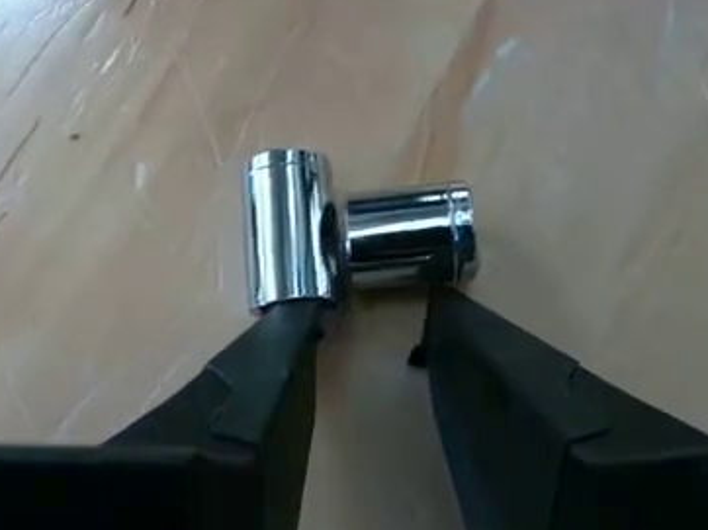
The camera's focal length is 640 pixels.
How far up or down in the gripper frame must the TCP shift to be aligned with the short shiny chrome cylinder at (409, 249)? I need it in cm.
Answer:
up by 1.6
distance from camera to the short shiny chrome cylinder at (409, 249)? I need it in cm. Just the number.
Answer:
9.8
how much to nudge the hand left or right for the short shiny chrome cylinder at (409, 249)
I need it in cm.
Answer:
right by 0.4
